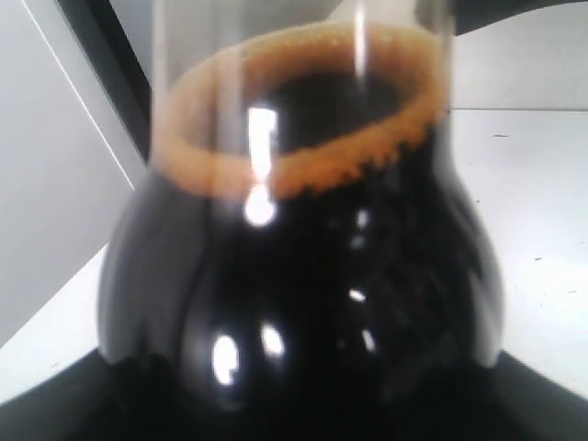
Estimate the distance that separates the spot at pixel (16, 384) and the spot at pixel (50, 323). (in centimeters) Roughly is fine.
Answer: 6 cm
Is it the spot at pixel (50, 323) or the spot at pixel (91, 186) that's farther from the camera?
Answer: The spot at pixel (91, 186)
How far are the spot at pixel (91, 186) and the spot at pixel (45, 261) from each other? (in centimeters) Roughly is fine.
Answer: 17 cm
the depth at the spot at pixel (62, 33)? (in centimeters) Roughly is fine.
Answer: 82 cm
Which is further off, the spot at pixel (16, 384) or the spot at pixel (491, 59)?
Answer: The spot at pixel (491, 59)
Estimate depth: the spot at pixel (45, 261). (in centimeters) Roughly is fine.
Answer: 88 cm
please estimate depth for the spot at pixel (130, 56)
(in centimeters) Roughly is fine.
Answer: 93 cm
